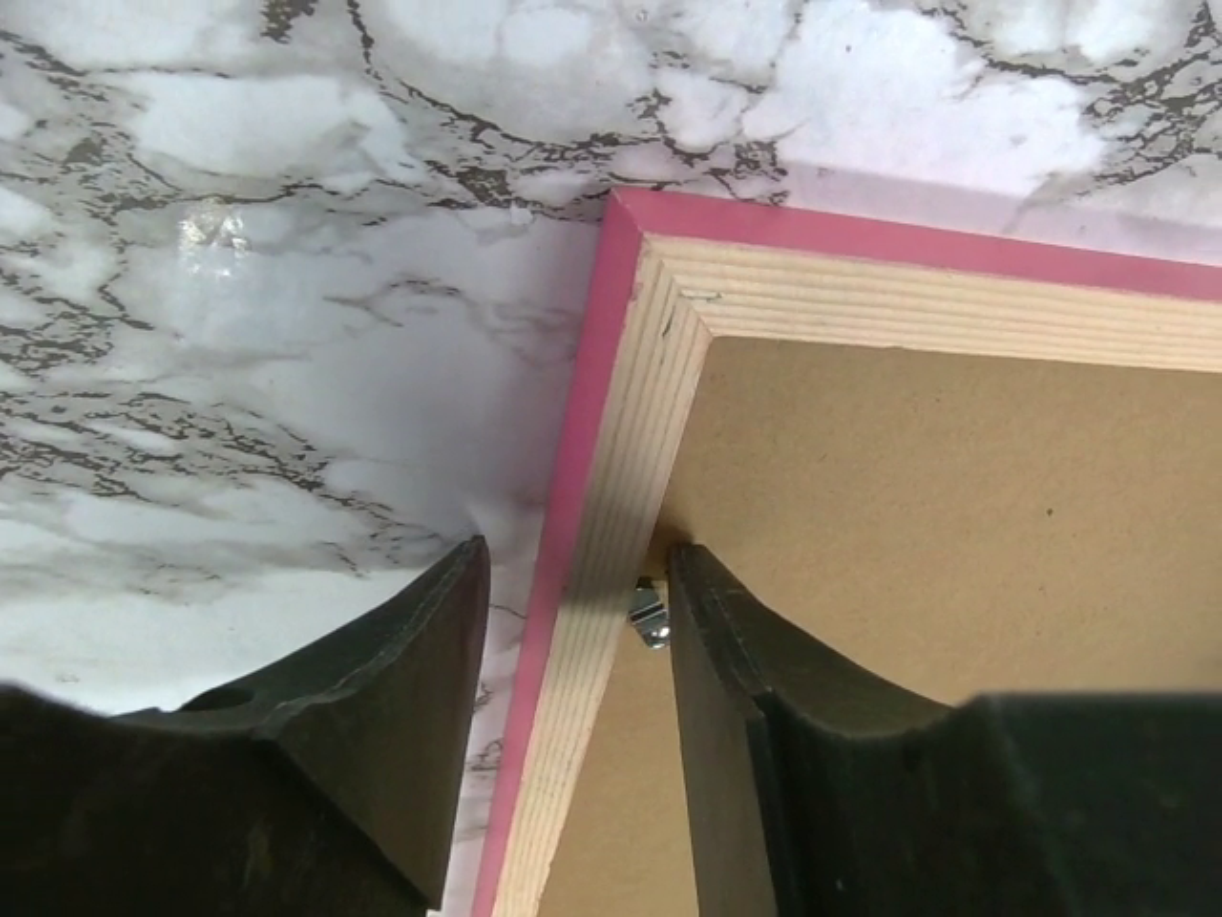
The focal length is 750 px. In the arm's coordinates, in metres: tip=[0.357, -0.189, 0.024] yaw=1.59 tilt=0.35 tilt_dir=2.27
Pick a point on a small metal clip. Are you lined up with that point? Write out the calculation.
Small metal clip: at (646, 616)
Where the gripper would land: (584, 561)
Gap right in the image: about 0.014 m
Gap up in the image: about -0.018 m
Image right, in the arm's axes = (cos(yaw), sin(yaw)) = (cos(1.59), sin(1.59)) = (-0.019, 1.000)
Image up, in the arm's axes = (-sin(yaw), cos(yaw)) = (-1.000, -0.019)
Move = gap right * image right + gap up * image up = 0.014 * (-0.019, 1.000) + (-0.018) * (-1.000, -0.019) = (0.018, 0.014) m
Goal = tip + move = (0.357, -0.189) + (0.018, 0.014) = (0.375, -0.175) m
Length of the move = sqrt(0.018^2 + 0.014^2) = 0.023 m
Lined up (within 0.02 m)? 0.023 >= 0.02, so no
